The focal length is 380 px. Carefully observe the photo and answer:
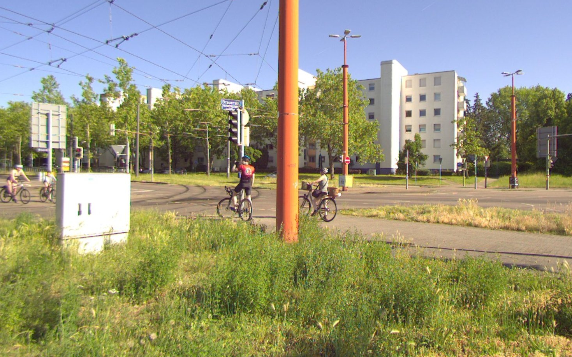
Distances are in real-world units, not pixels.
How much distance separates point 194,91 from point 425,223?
48509 mm

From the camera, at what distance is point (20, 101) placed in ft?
213

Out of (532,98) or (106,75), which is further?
(532,98)

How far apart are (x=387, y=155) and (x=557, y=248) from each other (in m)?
64.0

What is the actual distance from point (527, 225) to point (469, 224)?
1436mm

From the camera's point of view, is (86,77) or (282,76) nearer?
(282,76)

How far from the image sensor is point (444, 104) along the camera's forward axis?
2677 inches

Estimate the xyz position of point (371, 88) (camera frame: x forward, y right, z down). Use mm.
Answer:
(75062, 17129, -17194)

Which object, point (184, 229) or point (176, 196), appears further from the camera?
point (176, 196)

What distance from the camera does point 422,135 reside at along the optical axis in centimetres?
7016

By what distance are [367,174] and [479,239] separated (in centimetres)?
5545

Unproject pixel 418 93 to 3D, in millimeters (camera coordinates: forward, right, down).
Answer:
(73933, 26246, -16176)

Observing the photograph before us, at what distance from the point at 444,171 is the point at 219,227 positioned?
62311 mm

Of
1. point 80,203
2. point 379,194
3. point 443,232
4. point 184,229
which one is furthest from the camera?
point 379,194

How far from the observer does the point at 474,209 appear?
11.6 m

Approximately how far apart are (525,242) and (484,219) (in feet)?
9.78

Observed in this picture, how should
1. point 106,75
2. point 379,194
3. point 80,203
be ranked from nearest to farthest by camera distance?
point 80,203
point 379,194
point 106,75

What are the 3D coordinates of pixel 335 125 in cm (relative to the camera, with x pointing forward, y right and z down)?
(5054, 664, -681)

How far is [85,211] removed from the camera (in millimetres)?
7011

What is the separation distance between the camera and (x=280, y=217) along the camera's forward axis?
760 cm

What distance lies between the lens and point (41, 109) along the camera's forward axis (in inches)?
1189

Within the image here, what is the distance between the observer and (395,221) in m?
11.1

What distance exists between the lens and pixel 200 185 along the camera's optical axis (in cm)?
3462
